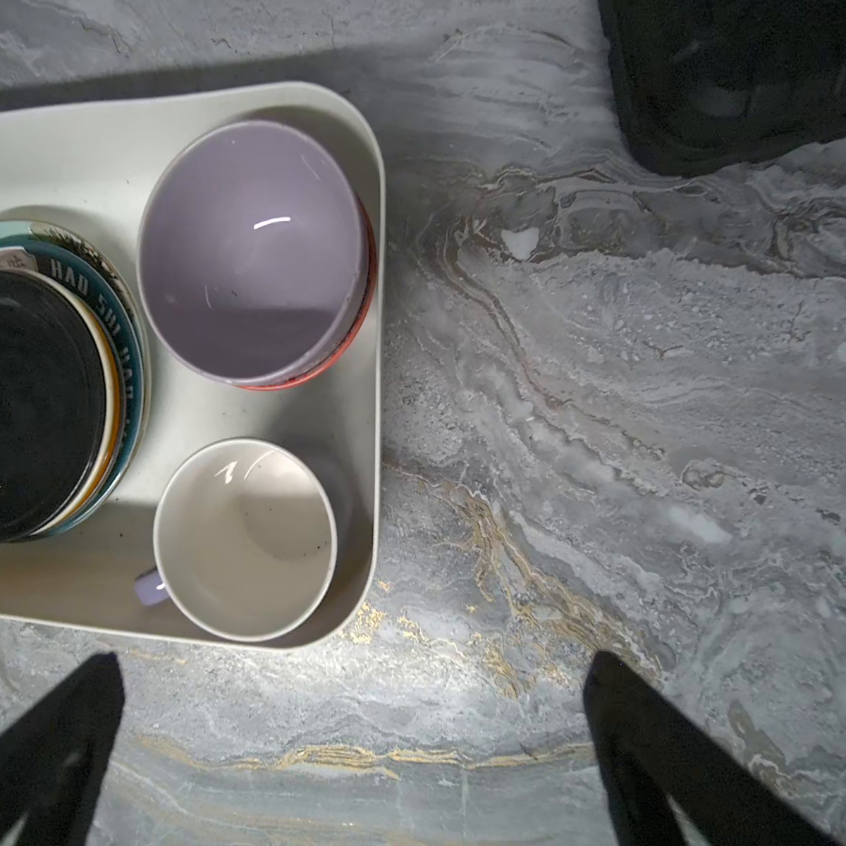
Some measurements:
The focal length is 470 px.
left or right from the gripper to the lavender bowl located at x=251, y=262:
left
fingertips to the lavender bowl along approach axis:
19.9 centimetres
